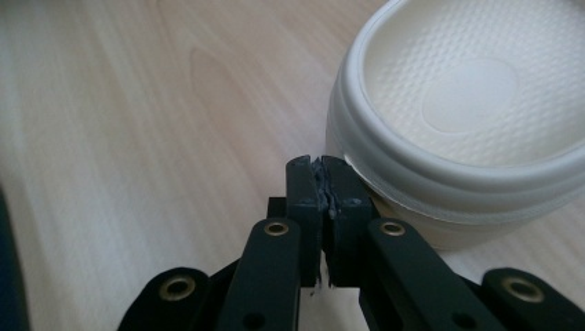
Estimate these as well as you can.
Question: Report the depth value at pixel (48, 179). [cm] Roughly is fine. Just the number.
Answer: 15

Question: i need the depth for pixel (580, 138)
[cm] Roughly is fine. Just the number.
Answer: 9

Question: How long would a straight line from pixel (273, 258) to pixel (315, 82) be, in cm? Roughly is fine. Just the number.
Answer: 12

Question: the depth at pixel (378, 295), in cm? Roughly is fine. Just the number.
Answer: 7

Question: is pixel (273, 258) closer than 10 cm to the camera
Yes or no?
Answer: Yes

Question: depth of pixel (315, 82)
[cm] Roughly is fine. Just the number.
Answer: 16

